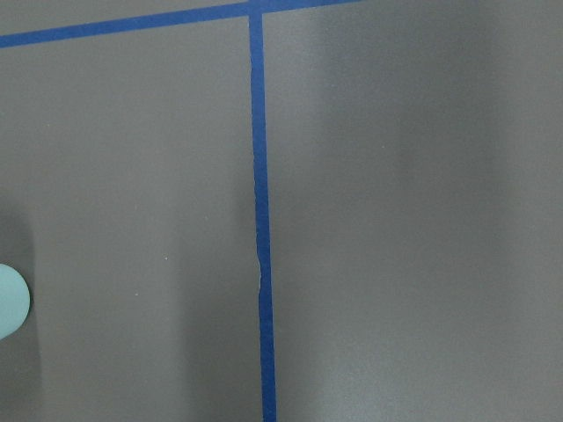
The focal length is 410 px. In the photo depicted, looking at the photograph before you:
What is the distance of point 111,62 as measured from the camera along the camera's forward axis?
314mm

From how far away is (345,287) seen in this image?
284mm

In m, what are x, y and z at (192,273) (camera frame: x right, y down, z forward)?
(-0.067, 0.048, 0.302)

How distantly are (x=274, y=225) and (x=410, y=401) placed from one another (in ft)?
0.50

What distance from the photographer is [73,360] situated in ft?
1.03

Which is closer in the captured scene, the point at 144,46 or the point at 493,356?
the point at 493,356

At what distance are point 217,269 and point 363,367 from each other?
0.12 metres

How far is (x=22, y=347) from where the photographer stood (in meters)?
0.32

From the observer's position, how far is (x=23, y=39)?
1.073ft

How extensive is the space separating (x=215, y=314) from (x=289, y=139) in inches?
5.48

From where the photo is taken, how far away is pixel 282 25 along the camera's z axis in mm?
294

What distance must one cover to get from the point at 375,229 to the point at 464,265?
0.06m

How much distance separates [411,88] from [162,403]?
0.29 m

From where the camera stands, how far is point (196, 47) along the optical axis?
30.4cm

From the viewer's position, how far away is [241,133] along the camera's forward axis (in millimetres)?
297

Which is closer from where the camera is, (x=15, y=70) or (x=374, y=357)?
(x=374, y=357)

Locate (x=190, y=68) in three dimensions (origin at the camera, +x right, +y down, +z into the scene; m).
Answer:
(-0.068, -0.106, 0.304)

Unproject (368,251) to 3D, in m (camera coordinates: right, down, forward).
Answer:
(0.060, 0.030, 0.282)

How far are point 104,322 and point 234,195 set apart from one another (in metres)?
0.14

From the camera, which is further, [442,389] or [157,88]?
[157,88]

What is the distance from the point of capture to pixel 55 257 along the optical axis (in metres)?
0.32
